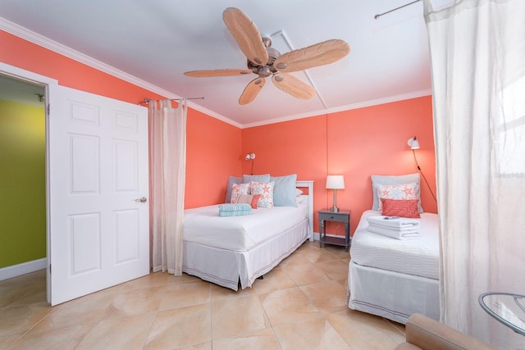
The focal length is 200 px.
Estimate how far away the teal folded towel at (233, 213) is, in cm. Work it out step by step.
Edges: (218, 214), (251, 212)
True size: about 39.1 cm
Apparent size = sqrt((251 - 218)^2 + (214 - 212)^2) = 33 px
Distance = focal length * true size / apparent size = 200 * 39.1 / 33 = 237.0 cm
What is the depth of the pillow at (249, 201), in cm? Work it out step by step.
Edges: (236, 201), (258, 201)
True size: about 34.2 cm
Apparent size = 258 - 236 = 22 px
Distance = focal length * true size / apparent size = 200 * 34.2 / 22 = 310.9 cm
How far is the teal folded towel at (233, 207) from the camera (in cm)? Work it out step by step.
Edges: (218, 207), (250, 207)
True size: about 39.1 cm
Apparent size = 250 - 218 = 32 px
Distance = focal length * true size / apparent size = 200 * 39.1 / 32 = 244.4 cm
